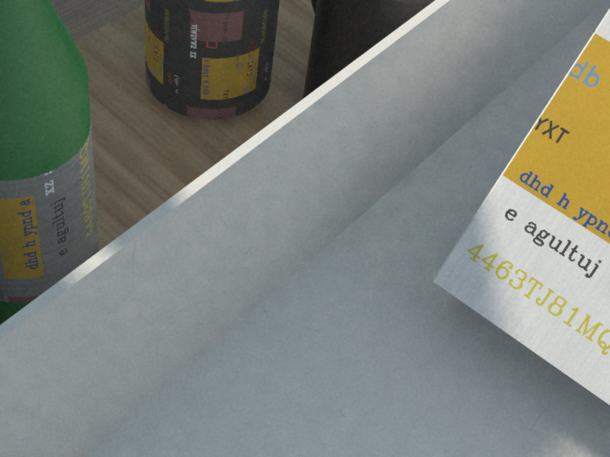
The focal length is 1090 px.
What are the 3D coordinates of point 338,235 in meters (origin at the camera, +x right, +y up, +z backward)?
(0.017, -0.004, -0.539)

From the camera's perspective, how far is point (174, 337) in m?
0.451

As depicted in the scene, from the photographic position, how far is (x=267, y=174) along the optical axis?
432 mm

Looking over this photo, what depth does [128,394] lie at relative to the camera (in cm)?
44.6

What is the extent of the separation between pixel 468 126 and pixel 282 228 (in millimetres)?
168

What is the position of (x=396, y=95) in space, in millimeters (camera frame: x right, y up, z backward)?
(42, 60, -494)

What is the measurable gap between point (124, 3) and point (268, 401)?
39.7 centimetres

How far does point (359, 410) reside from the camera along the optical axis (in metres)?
0.476

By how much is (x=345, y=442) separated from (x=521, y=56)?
0.852 ft

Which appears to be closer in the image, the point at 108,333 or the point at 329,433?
the point at 108,333

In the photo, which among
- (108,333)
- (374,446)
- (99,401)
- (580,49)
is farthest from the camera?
(580,49)

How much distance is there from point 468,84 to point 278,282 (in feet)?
0.493

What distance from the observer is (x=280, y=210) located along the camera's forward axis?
46.3cm

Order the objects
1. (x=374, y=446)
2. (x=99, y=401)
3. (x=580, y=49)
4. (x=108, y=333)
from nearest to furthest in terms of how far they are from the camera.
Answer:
(x=108, y=333) → (x=99, y=401) → (x=374, y=446) → (x=580, y=49)

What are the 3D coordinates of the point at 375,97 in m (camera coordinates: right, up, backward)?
(0.031, 0.057, -0.475)

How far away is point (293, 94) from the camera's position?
0.605 m

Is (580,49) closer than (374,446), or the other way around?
(374,446)

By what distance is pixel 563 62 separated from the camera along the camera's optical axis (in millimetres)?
643

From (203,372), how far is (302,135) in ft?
0.388

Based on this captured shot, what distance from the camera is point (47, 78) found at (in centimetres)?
37.3

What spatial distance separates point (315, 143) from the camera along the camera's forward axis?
45.2cm

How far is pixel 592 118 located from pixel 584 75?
0.019 metres

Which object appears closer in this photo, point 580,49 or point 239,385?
point 239,385
